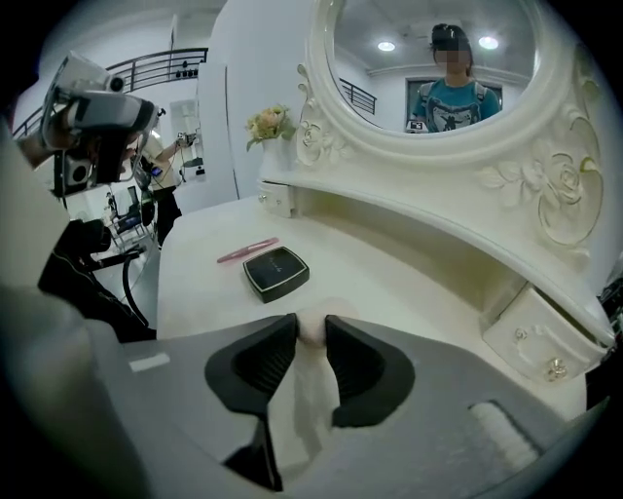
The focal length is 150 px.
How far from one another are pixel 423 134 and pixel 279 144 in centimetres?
45.5

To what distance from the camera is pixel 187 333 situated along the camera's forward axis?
0.111 metres

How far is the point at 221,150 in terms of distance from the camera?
1.097 m

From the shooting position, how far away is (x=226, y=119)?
976 millimetres

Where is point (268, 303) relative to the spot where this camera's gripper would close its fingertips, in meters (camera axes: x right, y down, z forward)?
(-0.040, 0.010, 0.045)

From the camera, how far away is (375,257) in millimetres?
216

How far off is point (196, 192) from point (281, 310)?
1542 millimetres

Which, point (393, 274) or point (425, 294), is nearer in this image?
point (425, 294)

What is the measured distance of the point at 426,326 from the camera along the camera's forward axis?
11.6cm

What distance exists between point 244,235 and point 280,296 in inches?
6.97

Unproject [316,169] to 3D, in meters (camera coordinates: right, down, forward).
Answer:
(0.016, -0.213, 0.381)

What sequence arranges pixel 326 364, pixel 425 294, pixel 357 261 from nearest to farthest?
pixel 326 364
pixel 425 294
pixel 357 261

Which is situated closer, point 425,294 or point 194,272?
point 425,294

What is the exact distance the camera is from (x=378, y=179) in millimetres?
263

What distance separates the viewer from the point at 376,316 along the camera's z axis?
0.135 metres

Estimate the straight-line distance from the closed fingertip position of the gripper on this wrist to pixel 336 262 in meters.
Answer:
0.115

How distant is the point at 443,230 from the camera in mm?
120

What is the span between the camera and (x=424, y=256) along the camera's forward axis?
212mm

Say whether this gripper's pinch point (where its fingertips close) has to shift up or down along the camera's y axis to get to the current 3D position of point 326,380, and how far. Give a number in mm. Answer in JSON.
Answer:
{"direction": "down", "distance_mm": 50}

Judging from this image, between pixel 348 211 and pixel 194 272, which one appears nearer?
pixel 194 272

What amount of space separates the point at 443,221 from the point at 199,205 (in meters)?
1.662

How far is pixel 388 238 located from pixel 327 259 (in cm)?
13.9

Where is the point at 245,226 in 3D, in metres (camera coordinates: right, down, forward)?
(-0.148, -0.043, 0.316)

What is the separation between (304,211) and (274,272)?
227 mm

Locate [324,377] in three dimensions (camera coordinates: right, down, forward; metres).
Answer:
(0.011, 0.102, 0.091)

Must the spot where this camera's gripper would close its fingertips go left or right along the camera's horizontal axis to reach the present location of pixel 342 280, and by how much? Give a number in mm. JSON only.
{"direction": "right", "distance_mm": 46}

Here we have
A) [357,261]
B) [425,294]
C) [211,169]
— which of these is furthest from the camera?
[211,169]
